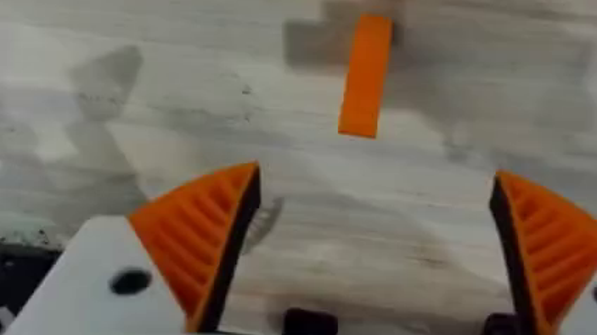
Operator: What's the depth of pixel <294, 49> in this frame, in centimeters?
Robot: 33.4cm
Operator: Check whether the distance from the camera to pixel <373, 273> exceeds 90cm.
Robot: nope
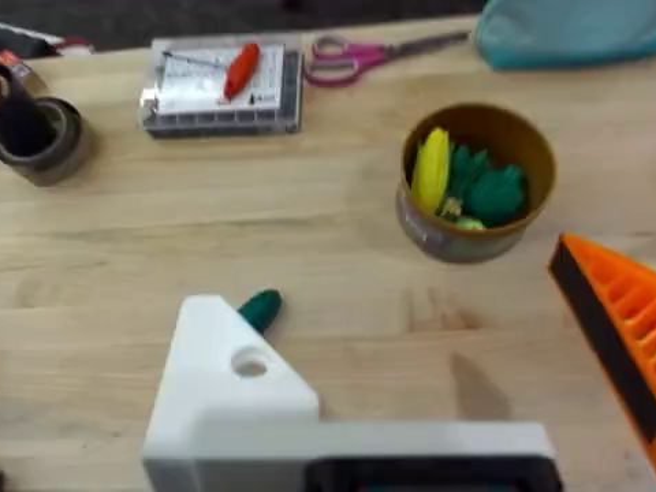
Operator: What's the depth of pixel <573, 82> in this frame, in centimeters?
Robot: 61.0cm
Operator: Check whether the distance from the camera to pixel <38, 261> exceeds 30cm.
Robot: yep
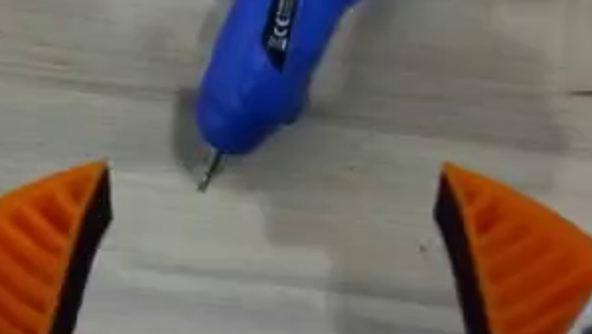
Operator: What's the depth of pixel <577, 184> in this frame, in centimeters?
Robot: 37.6cm
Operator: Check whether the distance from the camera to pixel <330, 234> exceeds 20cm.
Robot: yep
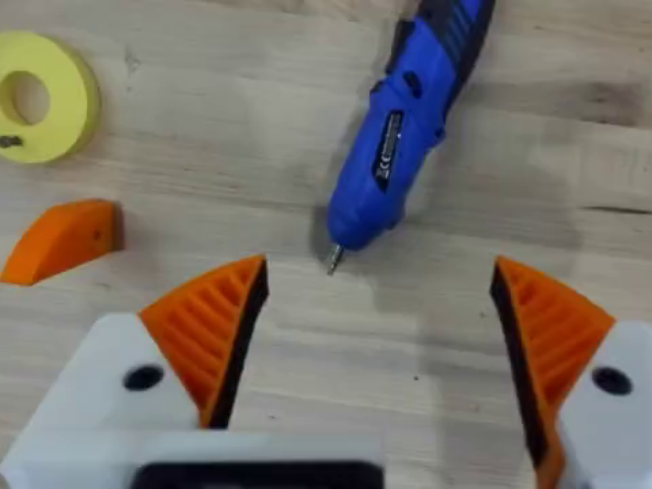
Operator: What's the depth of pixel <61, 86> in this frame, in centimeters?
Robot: 35.7cm
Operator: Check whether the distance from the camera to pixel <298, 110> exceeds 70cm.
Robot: nope
